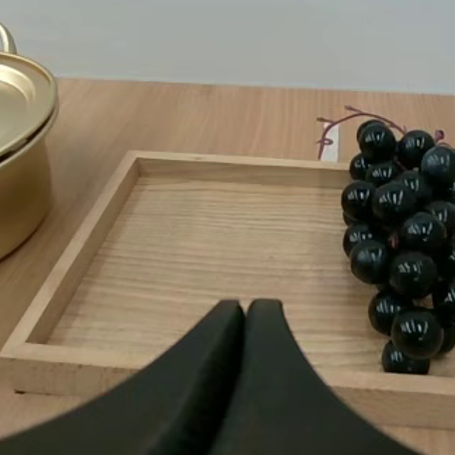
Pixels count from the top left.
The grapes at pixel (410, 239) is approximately 2.1 centimetres in width.
